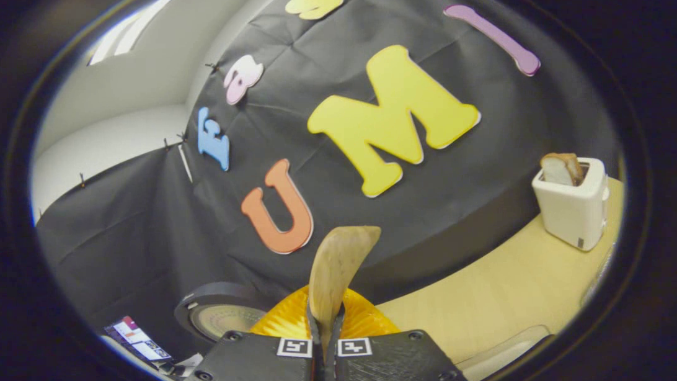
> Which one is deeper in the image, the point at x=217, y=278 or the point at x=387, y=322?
The point at x=217, y=278 is further.
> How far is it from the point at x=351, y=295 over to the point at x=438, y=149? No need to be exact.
Approximately 416 mm.
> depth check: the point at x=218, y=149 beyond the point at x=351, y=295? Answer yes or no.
Yes.
